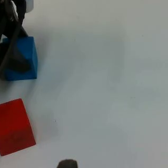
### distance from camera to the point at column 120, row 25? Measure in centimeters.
60.4 centimeters

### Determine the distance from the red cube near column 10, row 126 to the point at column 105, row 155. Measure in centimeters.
12.8 centimeters

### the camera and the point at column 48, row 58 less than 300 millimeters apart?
no

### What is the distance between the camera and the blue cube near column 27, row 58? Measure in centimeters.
48.6 centimeters

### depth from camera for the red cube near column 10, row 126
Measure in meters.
0.402 meters

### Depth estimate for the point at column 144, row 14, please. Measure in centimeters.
62.4 centimeters

